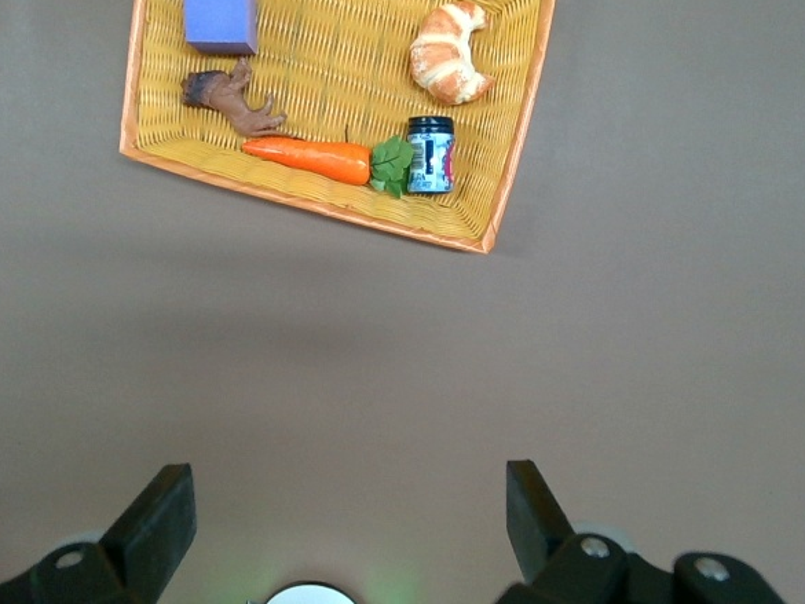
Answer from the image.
For the carrot located at (346, 163), give the up-or-down offset from the gripper's boresight in the wrist image.
Answer: up by 13.2 cm
Looking down the gripper's axis, how far ahead of the tips is the carrot located at (346, 163)?
Answer: 41.7 cm
How far should you strafe to line up with the carrot located at (346, 163)?
Answer: left by 2.9 cm
